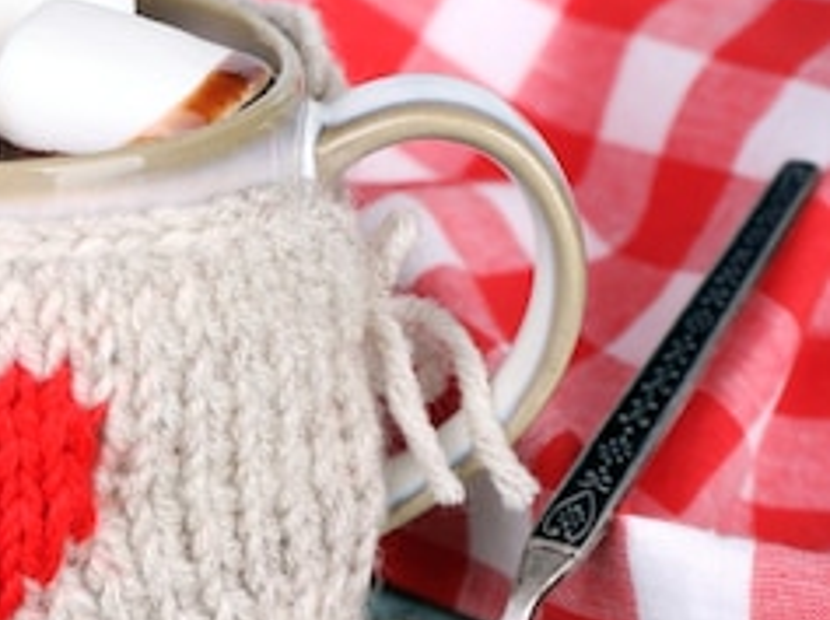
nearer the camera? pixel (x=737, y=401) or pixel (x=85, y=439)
Pixel (x=85, y=439).
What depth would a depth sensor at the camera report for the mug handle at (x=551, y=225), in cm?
Approx. 54.4 cm.
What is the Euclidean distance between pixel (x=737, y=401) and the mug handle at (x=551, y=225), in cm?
Approx. 6.2 cm.
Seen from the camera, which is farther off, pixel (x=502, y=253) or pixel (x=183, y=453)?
Pixel (x=502, y=253).
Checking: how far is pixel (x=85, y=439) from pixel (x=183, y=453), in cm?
Approx. 1.3 cm.
